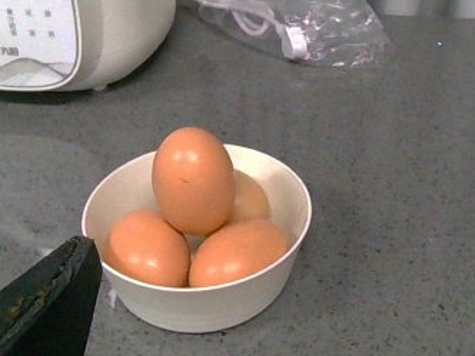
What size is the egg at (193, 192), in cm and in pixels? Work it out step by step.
Actual size ~ 5.4 cm
Endpoints: (193, 127), (193, 233)
Size in pixels = 233 - 127 = 106 px
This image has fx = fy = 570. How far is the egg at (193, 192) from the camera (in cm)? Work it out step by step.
Distance from the camera = focal length * actual size / size in pixels = 570 * 5.4 / 106 = 29.0 cm
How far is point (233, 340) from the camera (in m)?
0.29
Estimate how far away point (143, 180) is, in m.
0.34
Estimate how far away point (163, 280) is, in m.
0.28
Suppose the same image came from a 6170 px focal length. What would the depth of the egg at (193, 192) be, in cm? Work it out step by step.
Distance from the camera = focal length * actual size / size in pixels = 6170 * 5.4 / 106 = 314.3 cm
